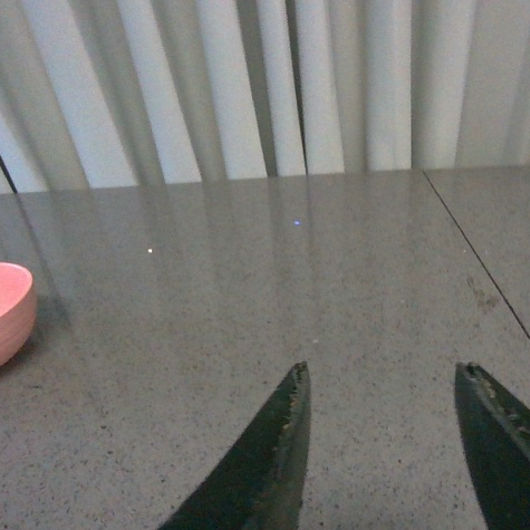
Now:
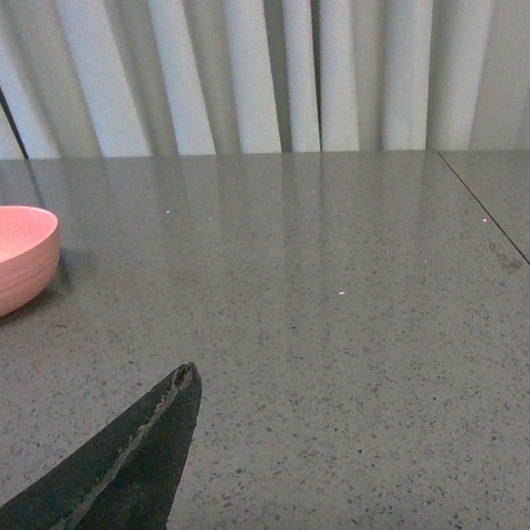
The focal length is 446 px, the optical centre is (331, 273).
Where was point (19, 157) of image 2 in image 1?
[8, 192]
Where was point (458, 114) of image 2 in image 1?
[442, 131]
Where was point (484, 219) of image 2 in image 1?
[464, 249]
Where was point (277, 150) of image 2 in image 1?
[262, 174]
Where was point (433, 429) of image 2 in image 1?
[396, 497]
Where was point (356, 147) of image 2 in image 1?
[341, 169]
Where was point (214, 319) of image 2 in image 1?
[188, 375]
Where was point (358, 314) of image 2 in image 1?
[330, 365]
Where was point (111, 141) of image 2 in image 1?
[97, 170]
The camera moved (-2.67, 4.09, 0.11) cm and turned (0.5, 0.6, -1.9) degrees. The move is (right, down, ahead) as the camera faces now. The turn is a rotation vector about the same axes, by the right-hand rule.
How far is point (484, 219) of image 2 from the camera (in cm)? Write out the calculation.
Same point in image 1: (464, 249)
Lens distortion: small
With the camera's turn undone = (464, 249) rotated by (-0.5, -0.6, 1.9) degrees = (460, 257)
Shift in y = 257 - 219 = 38 px
Pixels from centre = 257 - 273 = -16 px
Depth = (focal length * move down - pixels from centre * move ahead) / shift = (446 * 4.09 - (-16) * 0.11) / 38 = (1824.14 - (-1.76)) / 38 = 1825.9 / 38 = 48.1 cm
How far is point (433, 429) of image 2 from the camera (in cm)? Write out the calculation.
Same point in image 1: (396, 497)
Lens distortion: small
With the camera's turn undone = (396, 497) rotated by (-0.5, -0.6, 1.9) degrees = (384, 504)
Shift in y = 504 - 429 = 75 px
Pixels from centre = 504 - 273 = 231 px
Depth = (focal length * move down - pixels from centre * move ahead) / shift = (446 * 4.09 - 231 * 0.11) / 75 = (1824.14 - 25.41) / 75 = 1798.73 / 75 = 24.0 cm
